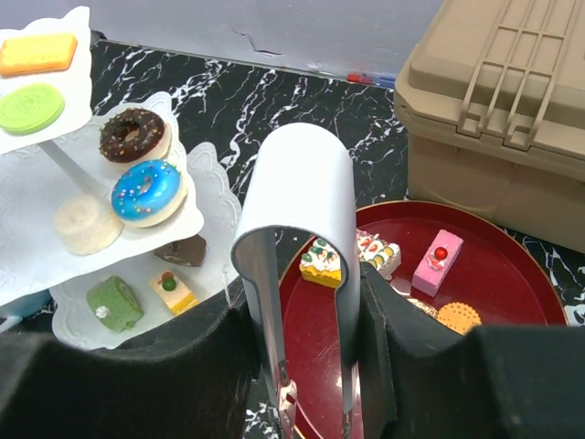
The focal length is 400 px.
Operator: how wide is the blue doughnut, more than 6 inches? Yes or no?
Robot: No.
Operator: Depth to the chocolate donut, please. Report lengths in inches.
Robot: Roughly 15.6 inches from the viewpoint.
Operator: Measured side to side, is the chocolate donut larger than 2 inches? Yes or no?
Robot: Yes.
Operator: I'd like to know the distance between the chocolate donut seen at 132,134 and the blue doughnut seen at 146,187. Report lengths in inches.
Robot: That's roughly 3.1 inches.
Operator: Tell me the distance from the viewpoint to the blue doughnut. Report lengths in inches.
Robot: Maybe 14.0 inches.
